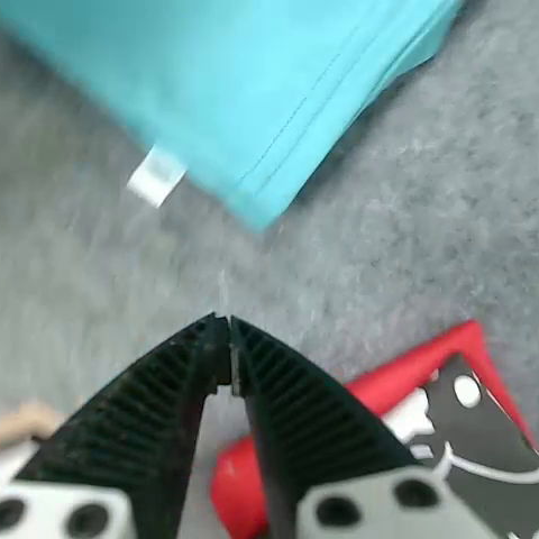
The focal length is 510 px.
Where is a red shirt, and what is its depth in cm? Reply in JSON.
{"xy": [405, 405], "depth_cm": 21.7}
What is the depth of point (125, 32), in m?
0.186
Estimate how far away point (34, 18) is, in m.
0.180
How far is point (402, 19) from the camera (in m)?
0.181
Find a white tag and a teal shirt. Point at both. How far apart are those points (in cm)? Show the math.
White tag: pixel (156, 179), depth ≈ 20.4 cm
Teal shirt: pixel (238, 79), depth ≈ 19.3 cm
Difference in the image plane ≈ 4.9 cm
Depth difference = 20.4 - 19.3 = 1.1 cm
Distance = √(difference in the image plane² + depth difference²) = √(4.9² + 1.1²) = 5.0 cm
